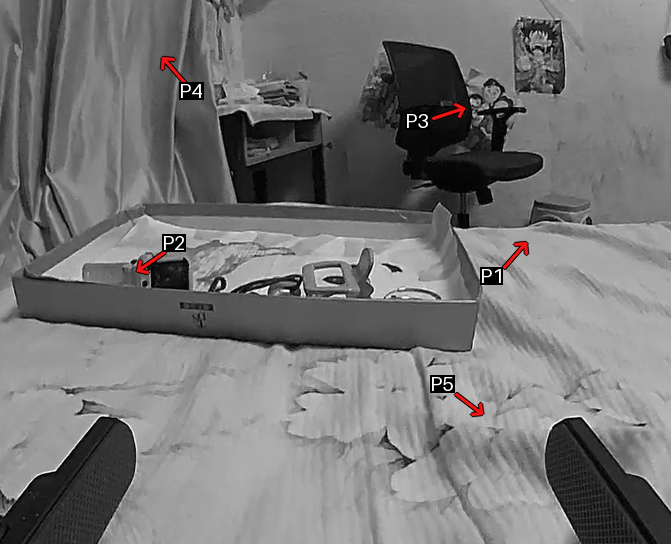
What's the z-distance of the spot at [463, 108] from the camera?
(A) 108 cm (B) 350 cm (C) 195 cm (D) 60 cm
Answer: (C) 195 cm
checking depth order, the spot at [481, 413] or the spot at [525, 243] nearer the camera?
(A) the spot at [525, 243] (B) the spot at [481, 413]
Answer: (B) the spot at [481, 413]
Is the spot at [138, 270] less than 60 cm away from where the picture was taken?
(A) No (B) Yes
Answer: (B) Yes
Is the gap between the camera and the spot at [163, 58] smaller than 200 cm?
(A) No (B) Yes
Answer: (B) Yes
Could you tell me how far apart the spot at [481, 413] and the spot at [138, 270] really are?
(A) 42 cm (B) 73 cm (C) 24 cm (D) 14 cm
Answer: (C) 24 cm
